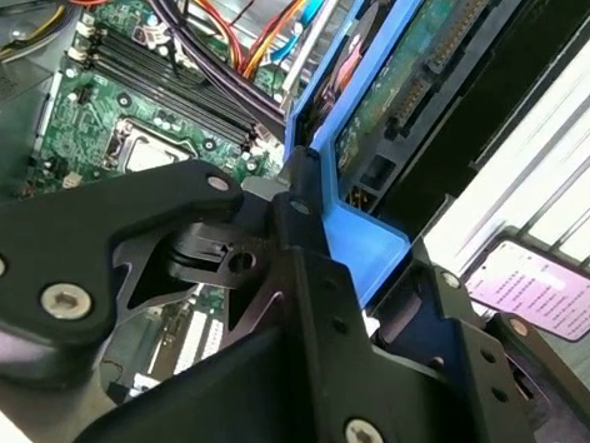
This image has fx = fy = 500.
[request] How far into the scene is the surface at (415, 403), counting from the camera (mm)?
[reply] 82 mm.
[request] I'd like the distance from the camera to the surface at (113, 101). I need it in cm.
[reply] The depth is 40.5 cm.
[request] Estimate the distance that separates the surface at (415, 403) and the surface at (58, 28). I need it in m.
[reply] It comes to 0.387 m.
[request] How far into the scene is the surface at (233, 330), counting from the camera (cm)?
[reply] 10.6 cm, roughly.
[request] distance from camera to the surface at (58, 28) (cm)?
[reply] Maybe 36.9 cm.
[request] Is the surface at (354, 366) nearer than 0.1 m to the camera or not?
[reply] Yes.
